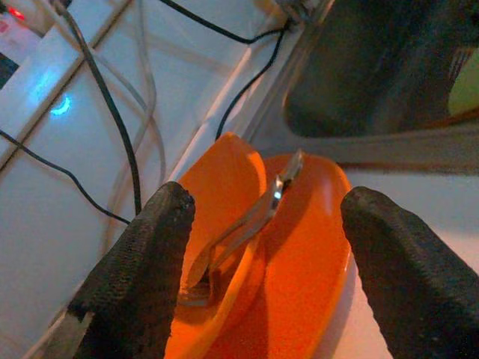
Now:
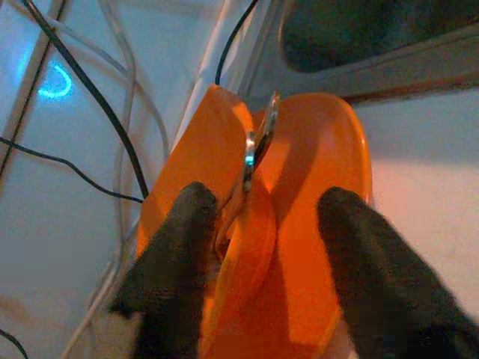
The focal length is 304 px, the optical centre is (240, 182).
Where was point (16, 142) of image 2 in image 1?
[25, 145]
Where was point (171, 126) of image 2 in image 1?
[172, 158]
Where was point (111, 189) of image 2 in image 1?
[105, 207]
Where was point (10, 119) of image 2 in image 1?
[27, 125]
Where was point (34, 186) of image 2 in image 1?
[31, 191]
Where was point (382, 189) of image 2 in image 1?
hidden
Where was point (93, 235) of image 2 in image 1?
[74, 250]
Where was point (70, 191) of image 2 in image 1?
[64, 202]
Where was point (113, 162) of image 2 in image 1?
[112, 182]
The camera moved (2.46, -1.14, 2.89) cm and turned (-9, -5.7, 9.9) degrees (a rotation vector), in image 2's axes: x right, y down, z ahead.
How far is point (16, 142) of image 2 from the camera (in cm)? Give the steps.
In image 1: (25, 145)
Lens distortion: small
With the camera's turn undone = (25, 145) rotated by (9, 5.7, -9.9) degrees = (57, 133)
Disparity in x = 57 - 16 = 41 px
Pixels from centre = 57 - 240 = -183 px
Depth = (focal length × move right - pixels from centre × move ahead) / disparity = (304 × 2.46 - (-183) × 2.89) / 41 = (747.84 - (-528.87)) / 41 = 1276.71 / 41 = 31.1 cm
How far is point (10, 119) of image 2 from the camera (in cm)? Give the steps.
In image 1: (27, 125)
Lens distortion: small
With the camera's turn undone = (27, 125) rotated by (9, 5.7, -9.9) degrees = (53, 114)
Disparity in x = 53 - 10 = 43 px
Pixels from centre = 53 - 240 = -187 px
Depth = (focal length × move right - pixels from centre × move ahead) / disparity = (304 × 2.46 - (-187) × 2.89) / 43 = (747.84 - (-540.43)) / 43 = 1288.27 / 43 = 30.0 cm
